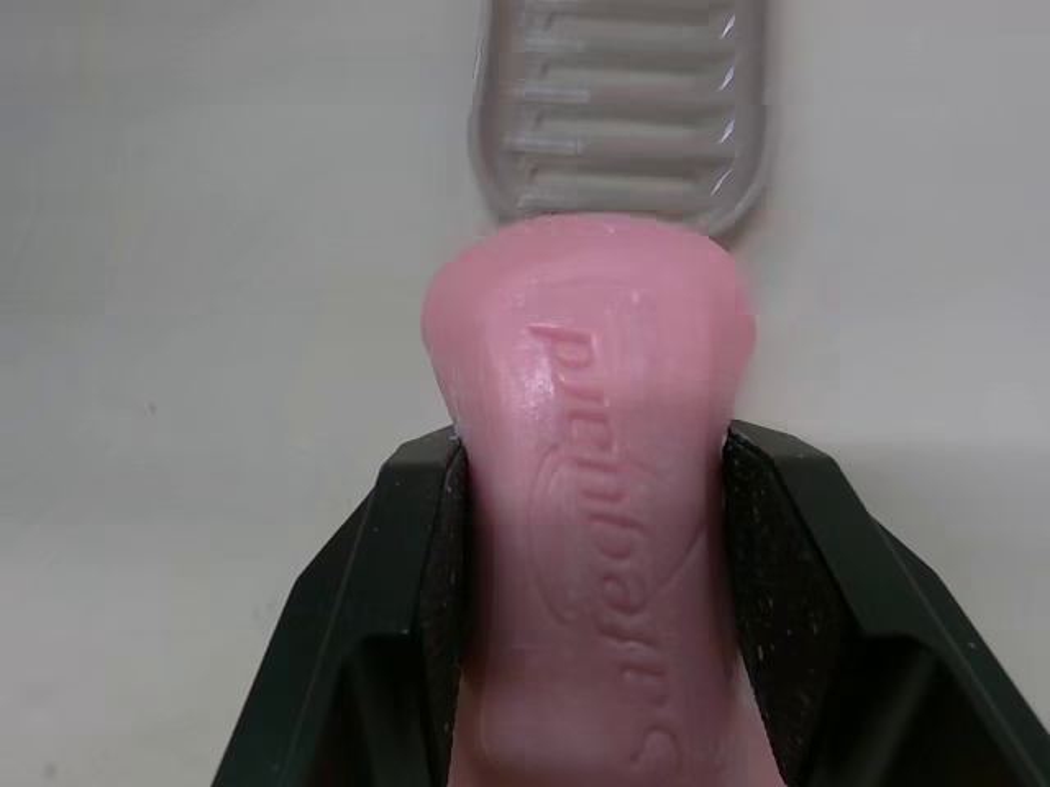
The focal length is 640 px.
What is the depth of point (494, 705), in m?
0.078
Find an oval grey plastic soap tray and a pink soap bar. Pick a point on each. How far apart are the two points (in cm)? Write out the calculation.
Oval grey plastic soap tray: pixel (617, 105), depth ≈ 12.0 cm
Pink soap bar: pixel (588, 340), depth ≈ 8.1 cm
Offset across the image ≈ 4.9 cm
Depth offset = 12.0 - 8.1 = 3.9 cm
Straight-line distance = sqrt(offset across the image^2 + depth offset^2) = sqrt(4.9^2 + 3.9^2) = 6.3 cm
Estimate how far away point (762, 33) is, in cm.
12.3
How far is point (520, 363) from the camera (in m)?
0.081
